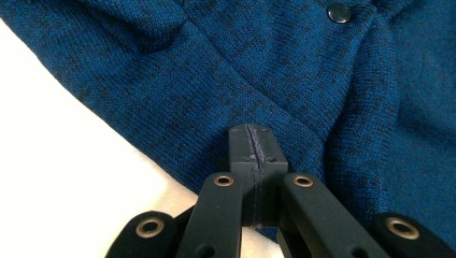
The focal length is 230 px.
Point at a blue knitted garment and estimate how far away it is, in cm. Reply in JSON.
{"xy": [187, 68], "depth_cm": 12.1}
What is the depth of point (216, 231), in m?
0.053
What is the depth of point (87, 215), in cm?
10.3
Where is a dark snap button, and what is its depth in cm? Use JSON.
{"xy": [339, 12], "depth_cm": 14.0}
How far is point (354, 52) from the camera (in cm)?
13.3
